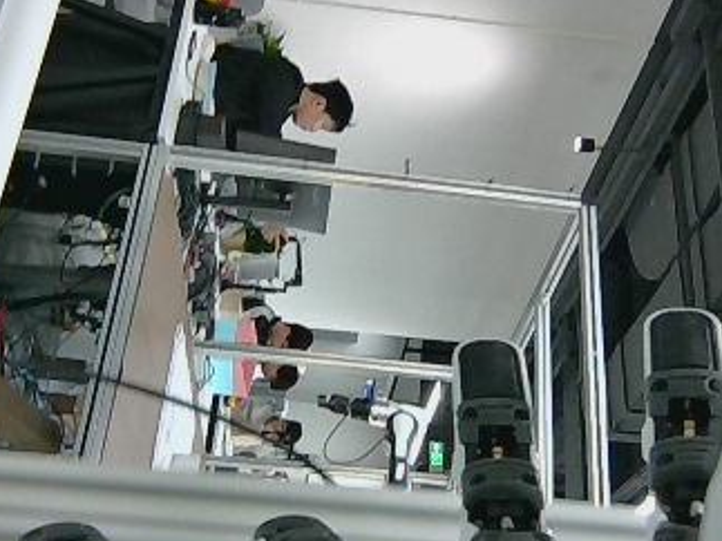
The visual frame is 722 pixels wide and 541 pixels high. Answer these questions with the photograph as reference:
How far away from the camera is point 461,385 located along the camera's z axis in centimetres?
27.5

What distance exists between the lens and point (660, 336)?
0.246 m

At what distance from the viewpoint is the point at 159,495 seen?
1.814 feet

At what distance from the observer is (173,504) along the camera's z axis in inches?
21.69

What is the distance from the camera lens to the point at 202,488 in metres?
0.557

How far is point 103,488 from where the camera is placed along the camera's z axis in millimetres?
553

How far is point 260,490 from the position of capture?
559 mm

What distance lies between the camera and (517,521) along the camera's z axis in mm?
229

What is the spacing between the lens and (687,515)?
0.211 metres
